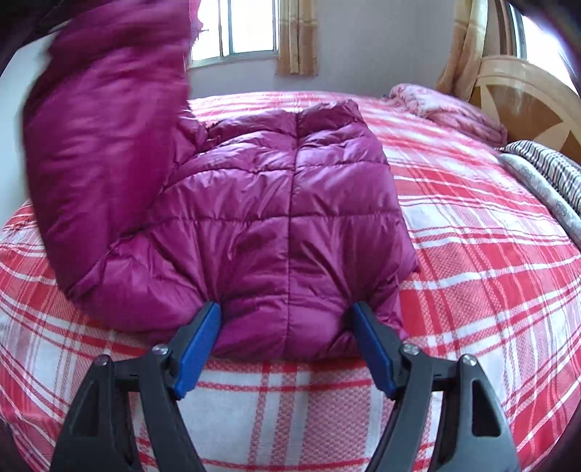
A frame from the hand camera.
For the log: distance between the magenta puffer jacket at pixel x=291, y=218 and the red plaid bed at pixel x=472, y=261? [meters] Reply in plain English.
The estimated distance from the red plaid bed at pixel x=472, y=261 to the magenta puffer jacket at pixel x=291, y=218 is 0.157 m.
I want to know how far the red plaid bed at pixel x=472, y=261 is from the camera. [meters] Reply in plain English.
The camera is separated from the red plaid bed at pixel x=472, y=261 by 0.136 m.
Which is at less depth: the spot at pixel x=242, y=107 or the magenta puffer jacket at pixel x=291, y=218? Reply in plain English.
From the camera's viewpoint, the closer of the spot at pixel x=242, y=107 and the magenta puffer jacket at pixel x=291, y=218 is the magenta puffer jacket at pixel x=291, y=218.
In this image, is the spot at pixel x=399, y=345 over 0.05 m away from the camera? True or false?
true
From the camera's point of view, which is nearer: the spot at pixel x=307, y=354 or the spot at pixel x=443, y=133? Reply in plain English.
Depth-wise, of the spot at pixel x=307, y=354 and the spot at pixel x=443, y=133, the nearer is the spot at pixel x=307, y=354.
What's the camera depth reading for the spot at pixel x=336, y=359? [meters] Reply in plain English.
The camera is separated from the spot at pixel x=336, y=359 by 0.103 m.
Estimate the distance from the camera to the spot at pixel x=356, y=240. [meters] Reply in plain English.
The depth at the spot at pixel x=356, y=240 is 0.111 m.
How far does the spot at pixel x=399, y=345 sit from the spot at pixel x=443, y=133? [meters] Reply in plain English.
The straight-line distance between the spot at pixel x=443, y=133 and the spot at pixel x=399, y=345 is 0.727 m.
